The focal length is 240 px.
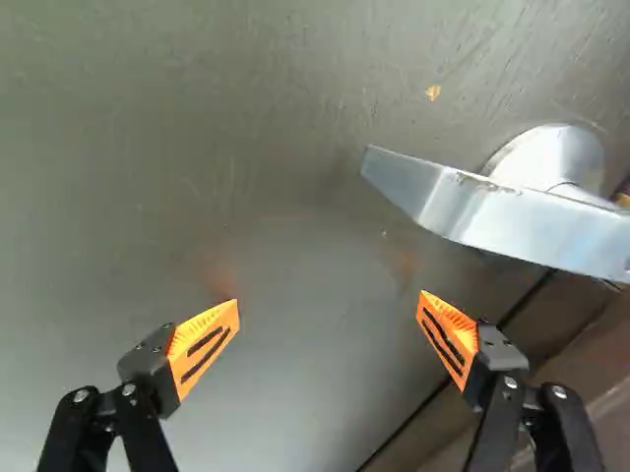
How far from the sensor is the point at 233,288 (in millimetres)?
168

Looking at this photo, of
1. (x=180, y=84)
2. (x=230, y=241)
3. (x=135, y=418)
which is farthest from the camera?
(x=230, y=241)

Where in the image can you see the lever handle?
(522, 221)

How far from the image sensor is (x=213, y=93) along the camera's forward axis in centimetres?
12.4

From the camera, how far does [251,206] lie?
149 mm

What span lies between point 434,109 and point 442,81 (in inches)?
0.61

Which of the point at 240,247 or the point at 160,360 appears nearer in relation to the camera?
the point at 160,360

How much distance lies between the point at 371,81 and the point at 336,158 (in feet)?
0.152

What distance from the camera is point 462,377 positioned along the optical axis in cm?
12.3

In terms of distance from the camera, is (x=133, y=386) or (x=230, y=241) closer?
(x=133, y=386)

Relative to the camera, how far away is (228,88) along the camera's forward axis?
0.125 metres

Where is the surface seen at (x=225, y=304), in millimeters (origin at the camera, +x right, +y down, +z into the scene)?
(-67, 41, 161)

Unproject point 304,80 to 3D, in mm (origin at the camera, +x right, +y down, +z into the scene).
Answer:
(-11, -91, 129)

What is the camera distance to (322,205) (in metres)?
0.155

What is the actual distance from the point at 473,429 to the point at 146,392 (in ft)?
0.879

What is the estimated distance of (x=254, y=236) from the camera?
6.17 inches

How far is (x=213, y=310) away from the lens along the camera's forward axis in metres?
0.154

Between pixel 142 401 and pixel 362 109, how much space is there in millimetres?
181
